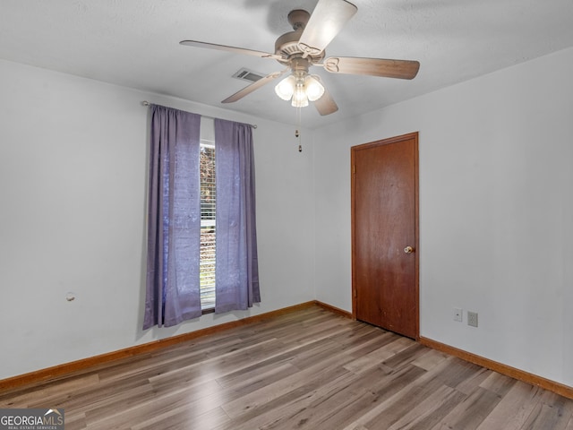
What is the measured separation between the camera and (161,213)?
2.78 metres

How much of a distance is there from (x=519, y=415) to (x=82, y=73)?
411 cm

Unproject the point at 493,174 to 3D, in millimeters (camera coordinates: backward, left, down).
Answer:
(-2453, -1744, -343)

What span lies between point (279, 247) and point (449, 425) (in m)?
2.44

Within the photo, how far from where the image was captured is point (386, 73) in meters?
1.68

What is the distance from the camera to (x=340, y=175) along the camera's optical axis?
3.78 meters

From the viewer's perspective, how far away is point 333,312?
3.87 metres

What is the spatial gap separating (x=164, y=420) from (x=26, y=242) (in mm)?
1720

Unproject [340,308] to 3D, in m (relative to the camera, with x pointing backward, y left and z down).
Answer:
(-3.80, -0.71, 1.22)

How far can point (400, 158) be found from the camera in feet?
10.2

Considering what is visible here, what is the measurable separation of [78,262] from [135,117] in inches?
54.9

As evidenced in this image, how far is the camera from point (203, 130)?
3.18 meters

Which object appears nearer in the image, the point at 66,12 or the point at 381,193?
the point at 66,12

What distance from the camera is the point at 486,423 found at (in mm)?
1840

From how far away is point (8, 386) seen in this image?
2.19 metres

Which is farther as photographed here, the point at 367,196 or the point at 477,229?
the point at 367,196

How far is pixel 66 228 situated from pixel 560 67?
4.03 metres

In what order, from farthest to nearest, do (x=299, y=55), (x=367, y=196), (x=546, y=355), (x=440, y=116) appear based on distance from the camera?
(x=367, y=196)
(x=440, y=116)
(x=546, y=355)
(x=299, y=55)

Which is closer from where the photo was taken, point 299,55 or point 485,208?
point 299,55

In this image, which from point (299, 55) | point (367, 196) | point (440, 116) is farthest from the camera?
point (367, 196)

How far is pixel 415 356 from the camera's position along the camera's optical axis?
8.82ft

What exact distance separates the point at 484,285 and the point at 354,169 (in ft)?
5.94

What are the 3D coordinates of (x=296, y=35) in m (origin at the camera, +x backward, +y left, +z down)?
(-1.51, -0.05, -0.93)
